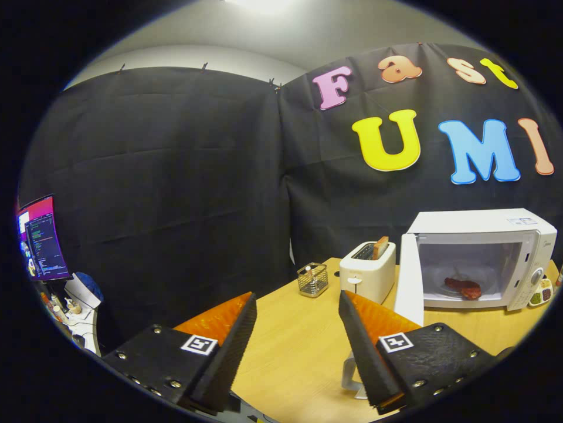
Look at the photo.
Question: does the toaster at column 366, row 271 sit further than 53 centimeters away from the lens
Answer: Nope.

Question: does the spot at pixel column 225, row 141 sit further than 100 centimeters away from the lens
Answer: Nope.

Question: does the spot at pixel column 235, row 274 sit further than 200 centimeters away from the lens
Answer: Nope.

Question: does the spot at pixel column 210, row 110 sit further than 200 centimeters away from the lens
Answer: Nope.

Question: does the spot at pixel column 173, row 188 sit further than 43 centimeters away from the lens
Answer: Yep.

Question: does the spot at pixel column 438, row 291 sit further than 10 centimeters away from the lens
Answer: Yep.

